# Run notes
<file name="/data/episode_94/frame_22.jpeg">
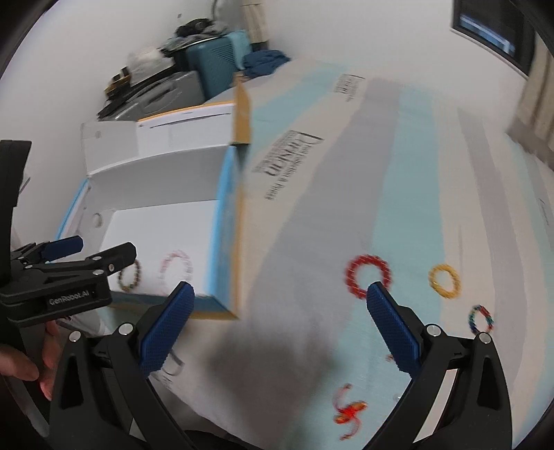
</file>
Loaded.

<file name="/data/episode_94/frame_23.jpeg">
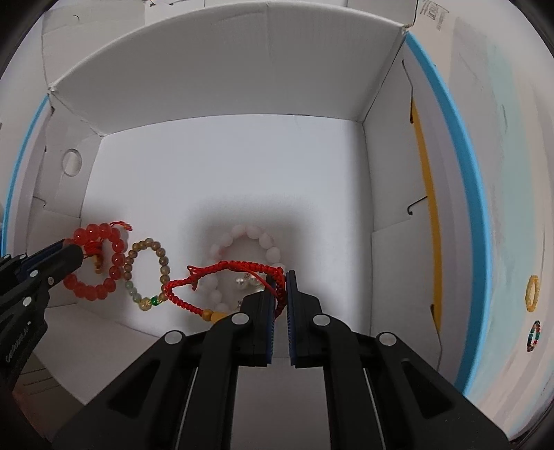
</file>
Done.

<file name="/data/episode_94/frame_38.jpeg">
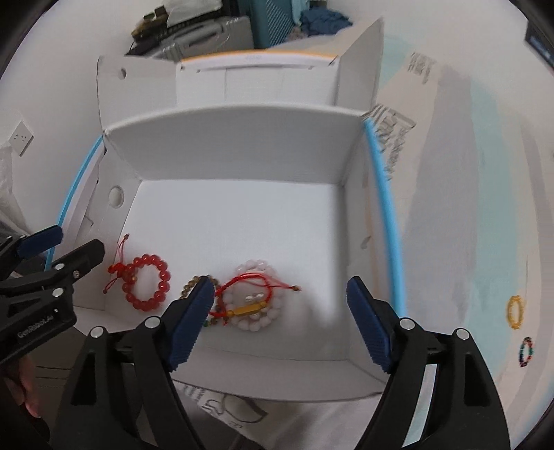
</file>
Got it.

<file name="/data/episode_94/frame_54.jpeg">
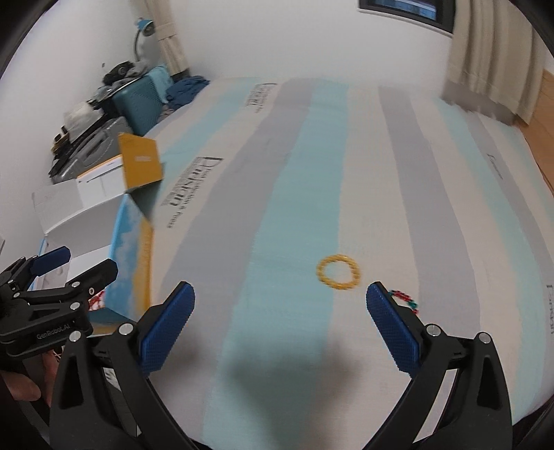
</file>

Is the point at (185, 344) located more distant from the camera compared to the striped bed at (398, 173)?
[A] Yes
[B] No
B
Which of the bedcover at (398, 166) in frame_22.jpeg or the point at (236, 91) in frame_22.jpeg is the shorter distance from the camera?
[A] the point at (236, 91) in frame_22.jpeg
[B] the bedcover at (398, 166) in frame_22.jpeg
A
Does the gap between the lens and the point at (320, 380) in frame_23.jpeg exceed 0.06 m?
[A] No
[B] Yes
B
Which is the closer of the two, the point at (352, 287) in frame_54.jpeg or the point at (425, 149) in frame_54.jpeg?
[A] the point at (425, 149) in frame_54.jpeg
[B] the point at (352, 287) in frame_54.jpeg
B
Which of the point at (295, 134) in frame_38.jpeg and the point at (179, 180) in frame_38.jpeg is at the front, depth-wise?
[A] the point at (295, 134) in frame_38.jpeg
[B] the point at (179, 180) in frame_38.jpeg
A
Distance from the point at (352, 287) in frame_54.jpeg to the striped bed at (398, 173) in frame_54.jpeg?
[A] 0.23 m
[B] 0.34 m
B
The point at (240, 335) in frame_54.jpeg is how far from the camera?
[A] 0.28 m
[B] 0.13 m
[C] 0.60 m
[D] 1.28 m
A
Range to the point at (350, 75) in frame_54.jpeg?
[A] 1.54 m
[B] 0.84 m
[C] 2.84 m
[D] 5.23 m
B
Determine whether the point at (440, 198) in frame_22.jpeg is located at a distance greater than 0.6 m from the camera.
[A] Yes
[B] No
B
